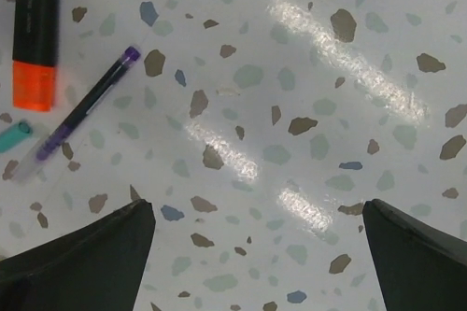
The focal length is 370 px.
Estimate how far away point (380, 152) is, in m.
0.259
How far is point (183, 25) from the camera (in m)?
0.245
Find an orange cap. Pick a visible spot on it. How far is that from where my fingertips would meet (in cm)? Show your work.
Where the fingertips would meet: at (257, 204), depth ≈ 14.9 cm
Orange cap: at (32, 79), depth ≈ 24.9 cm
Ahead = object depth - fingertip depth = 24.9 - 14.9 = 10.0 cm
Right of the fingertips ≈ -15.5 cm
Down from the fingertips ≈ -7.3 cm
Straight-line distance = √(ahead² + right² + down²) = √(10.0² + (-15.5)² + (-7.3)²) = 19.8 cm
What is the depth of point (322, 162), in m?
0.264
